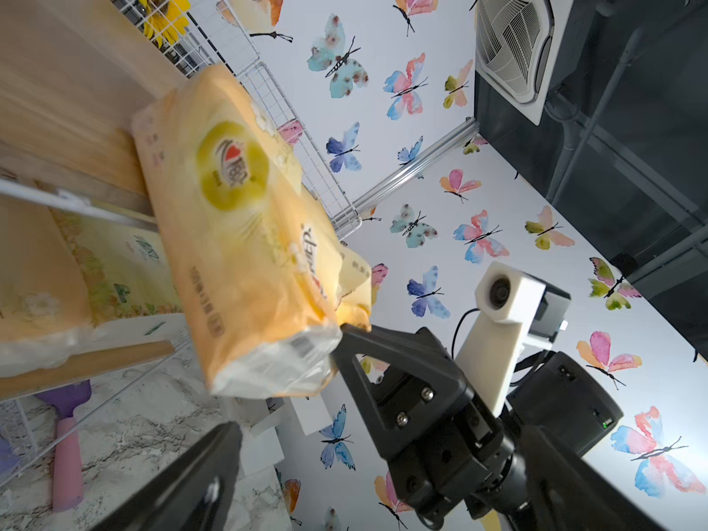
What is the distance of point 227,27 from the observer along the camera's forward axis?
0.510m

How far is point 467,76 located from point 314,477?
1.049 metres

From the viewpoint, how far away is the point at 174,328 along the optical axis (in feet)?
0.972

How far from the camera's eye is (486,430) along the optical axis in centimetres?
14.3

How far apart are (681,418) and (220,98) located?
2.971 ft

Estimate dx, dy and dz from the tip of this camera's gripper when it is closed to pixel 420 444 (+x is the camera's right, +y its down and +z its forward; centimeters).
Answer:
(2.7, 3.8, 6.1)

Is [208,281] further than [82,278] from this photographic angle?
No

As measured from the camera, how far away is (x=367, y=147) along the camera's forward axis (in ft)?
2.692

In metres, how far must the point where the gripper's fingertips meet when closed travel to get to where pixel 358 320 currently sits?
0.065

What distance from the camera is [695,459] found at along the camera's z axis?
51.8cm

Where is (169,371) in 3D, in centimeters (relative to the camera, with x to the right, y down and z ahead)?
(-36.7, 20.0, 63.2)

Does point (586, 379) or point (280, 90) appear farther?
point (280, 90)

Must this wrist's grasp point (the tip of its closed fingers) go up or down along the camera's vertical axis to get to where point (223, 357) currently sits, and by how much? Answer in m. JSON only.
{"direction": "up", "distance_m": 0.027}

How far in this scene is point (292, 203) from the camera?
0.112 m

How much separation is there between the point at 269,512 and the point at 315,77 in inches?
33.76

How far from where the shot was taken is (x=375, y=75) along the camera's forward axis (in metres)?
0.672

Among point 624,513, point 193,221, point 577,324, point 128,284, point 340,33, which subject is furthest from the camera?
point 577,324

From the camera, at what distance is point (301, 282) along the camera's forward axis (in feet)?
0.317

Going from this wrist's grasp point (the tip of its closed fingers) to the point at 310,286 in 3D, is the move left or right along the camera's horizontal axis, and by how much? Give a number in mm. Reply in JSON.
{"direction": "left", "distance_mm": 23}

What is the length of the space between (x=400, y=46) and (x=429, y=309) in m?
0.584

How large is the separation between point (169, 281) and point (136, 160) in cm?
17.4

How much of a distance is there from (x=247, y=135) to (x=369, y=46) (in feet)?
2.083

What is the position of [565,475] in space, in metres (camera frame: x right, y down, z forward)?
(0.052, 0.048, 0.067)

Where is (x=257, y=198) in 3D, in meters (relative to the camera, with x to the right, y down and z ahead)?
(-0.032, -0.021, 0.105)

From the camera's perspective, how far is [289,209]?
0.354ft

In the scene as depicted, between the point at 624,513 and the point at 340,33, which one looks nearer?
the point at 624,513

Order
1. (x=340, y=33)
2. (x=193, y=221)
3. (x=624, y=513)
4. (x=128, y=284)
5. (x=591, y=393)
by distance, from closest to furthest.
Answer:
(x=624, y=513) → (x=193, y=221) → (x=591, y=393) → (x=128, y=284) → (x=340, y=33)
